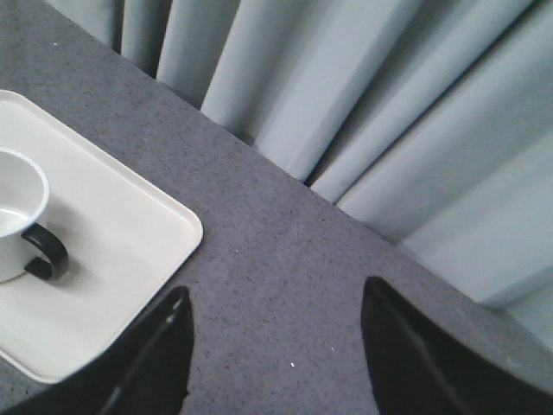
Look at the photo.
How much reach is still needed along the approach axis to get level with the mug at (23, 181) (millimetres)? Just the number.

274

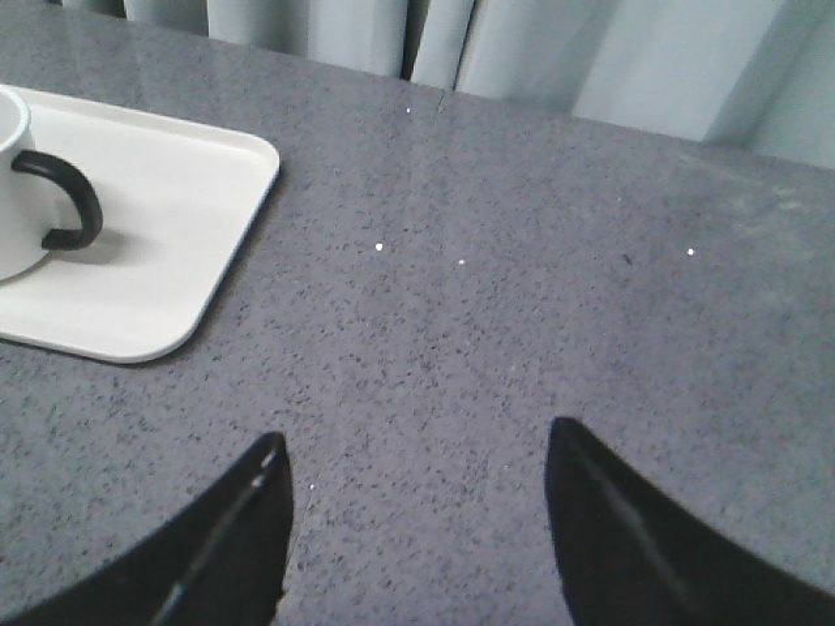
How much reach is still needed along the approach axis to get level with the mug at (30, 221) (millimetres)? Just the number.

258

